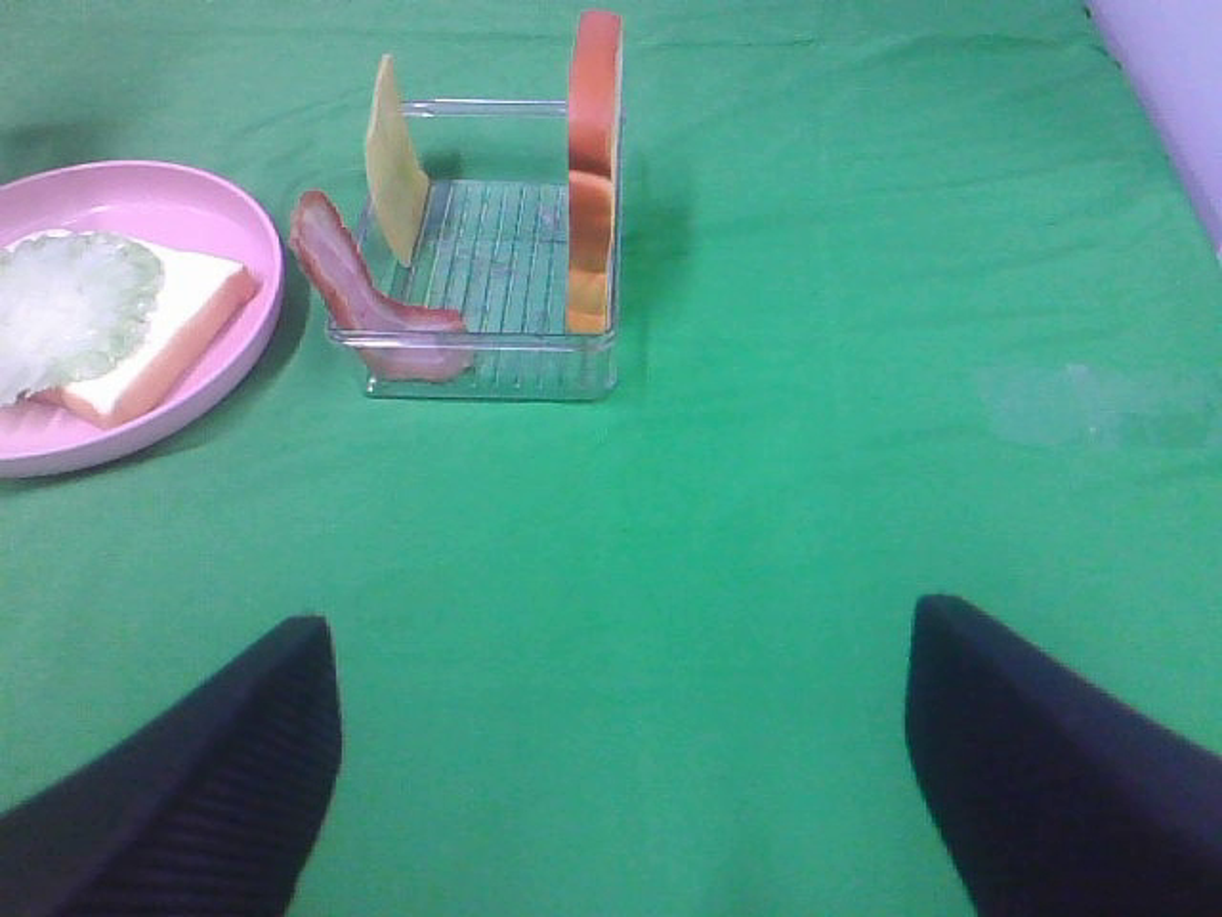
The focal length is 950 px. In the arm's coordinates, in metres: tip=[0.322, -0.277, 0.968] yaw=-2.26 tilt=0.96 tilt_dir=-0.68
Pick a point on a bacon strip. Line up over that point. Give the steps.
Bacon strip: at (319, 239)
Where the gripper would land: below the image
Error right in the image ≈ -0.126 m
Error up in the image ≈ 0.269 m
Image right, in the arm's axes = (cos(yaw), sin(yaw)) = (cos(-2.26), sin(-2.26)) = (-0.636, -0.772)
Image up, in the arm's axes = (-sin(yaw), cos(yaw)) = (0.772, -0.636)
Move = error right × image right + error up × image up = -0.126 × (-0.636, -0.772) + 0.269 × (0.772, -0.636) = (0.288, -0.074) m
Goal = tip + move = (0.322, -0.277) + (0.288, -0.074) = (0.610, -0.351) m
Length of the move = √(0.288² + (-0.074)²) = 0.297 m
Lined up to begin with (within 0.02 m)? 0.297 ≥ 0.02, so no
